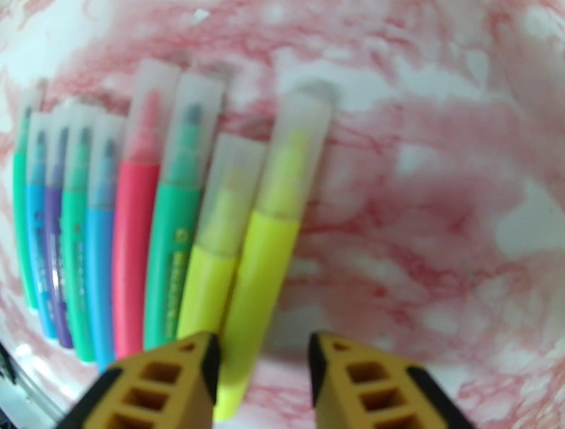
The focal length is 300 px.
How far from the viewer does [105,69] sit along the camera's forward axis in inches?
4.14

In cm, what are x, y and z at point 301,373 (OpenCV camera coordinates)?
(1.4, 6.7, 10.1)

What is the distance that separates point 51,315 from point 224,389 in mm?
106

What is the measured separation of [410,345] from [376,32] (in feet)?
0.366

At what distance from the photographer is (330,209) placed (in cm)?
9.1

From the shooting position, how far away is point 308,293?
0.097 metres

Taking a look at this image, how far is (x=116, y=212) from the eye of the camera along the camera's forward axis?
0.098 meters

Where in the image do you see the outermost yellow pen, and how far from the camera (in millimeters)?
[265, 275], 87 millimeters

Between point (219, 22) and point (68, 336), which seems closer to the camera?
point (219, 22)

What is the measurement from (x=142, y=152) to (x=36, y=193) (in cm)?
7.3

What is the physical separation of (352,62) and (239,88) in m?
0.038

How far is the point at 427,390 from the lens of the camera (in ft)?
0.156

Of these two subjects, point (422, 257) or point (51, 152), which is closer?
point (422, 257)

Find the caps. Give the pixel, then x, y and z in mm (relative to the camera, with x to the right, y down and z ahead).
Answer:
[296, 141], at (9, -18, 87)

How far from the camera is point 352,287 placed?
0.093 metres

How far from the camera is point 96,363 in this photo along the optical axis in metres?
0.115

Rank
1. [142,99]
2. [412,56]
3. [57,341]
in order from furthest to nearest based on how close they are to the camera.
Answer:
[57,341]
[142,99]
[412,56]

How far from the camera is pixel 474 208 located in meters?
0.079

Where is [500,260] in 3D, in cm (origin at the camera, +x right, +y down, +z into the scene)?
(8.5, 2.1, 7.8)

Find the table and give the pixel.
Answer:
(438, 212)
